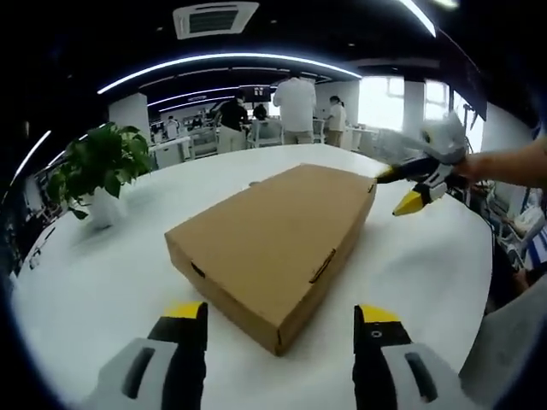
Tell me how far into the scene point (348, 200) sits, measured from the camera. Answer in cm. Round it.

22

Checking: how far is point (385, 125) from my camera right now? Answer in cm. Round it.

353

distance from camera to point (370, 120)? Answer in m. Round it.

3.82

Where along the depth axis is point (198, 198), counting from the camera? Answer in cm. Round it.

45

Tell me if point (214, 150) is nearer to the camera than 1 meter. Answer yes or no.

no

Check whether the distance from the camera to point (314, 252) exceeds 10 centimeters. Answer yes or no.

yes

